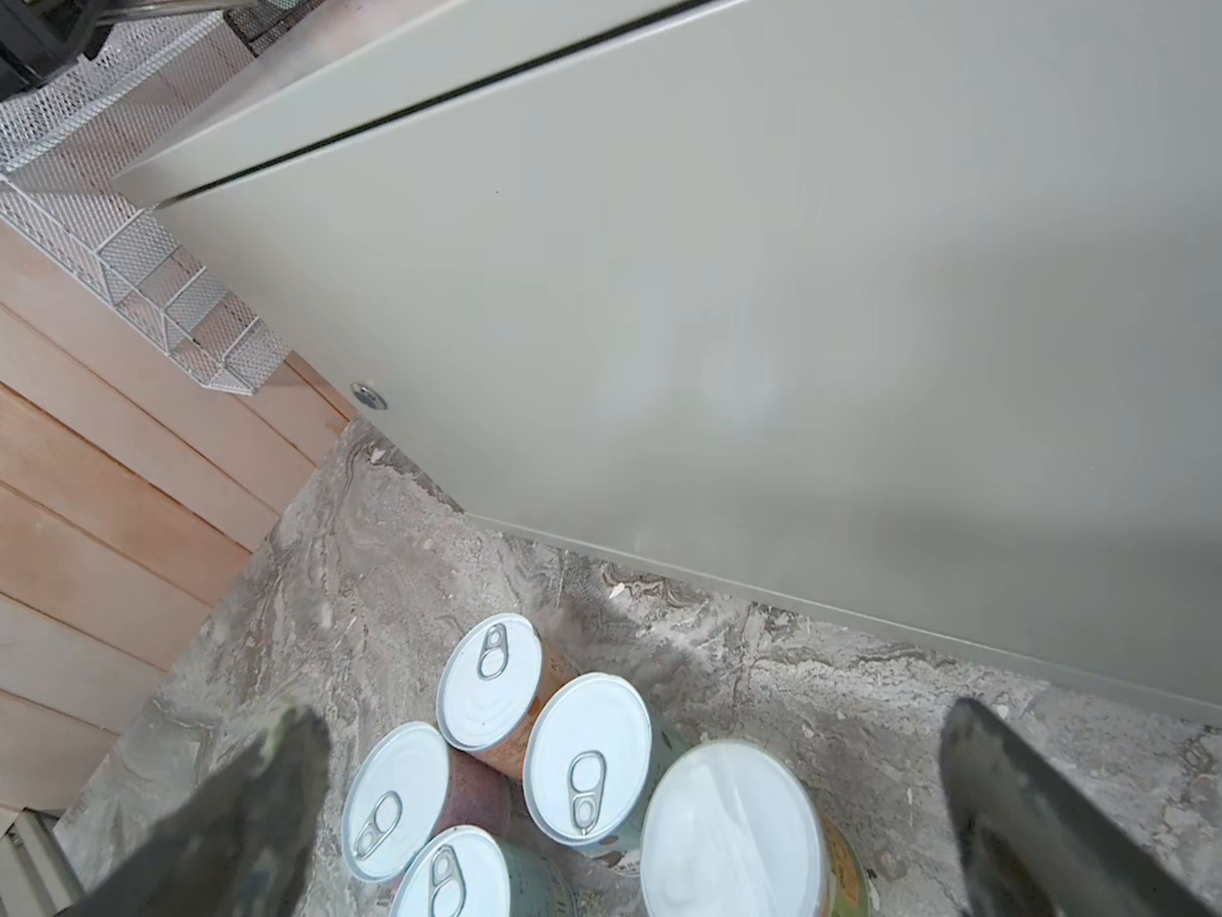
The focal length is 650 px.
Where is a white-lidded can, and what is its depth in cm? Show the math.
Position in the image: (480, 902)
Edge pixels: (396, 894), (571, 894)
Span in the image = 571 - 396 = 175 px
Actual span ≈ 8.9 cm
Depth = focal length × actual span / span in the image = 650 × 8.9 / 175 = 33.1 cm
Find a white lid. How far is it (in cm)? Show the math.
Position in the image: (733, 870)
Edge pixels: (643, 851), (824, 851)
Span in the image = 824 - 643 = 181 px
Actual span ≈ 7.3 cm
Depth = focal length × actual span / span in the image = 650 × 7.3 / 181 = 26.2 cm
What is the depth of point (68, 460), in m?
0.652
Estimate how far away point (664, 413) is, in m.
0.288
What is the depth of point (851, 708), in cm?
34.5
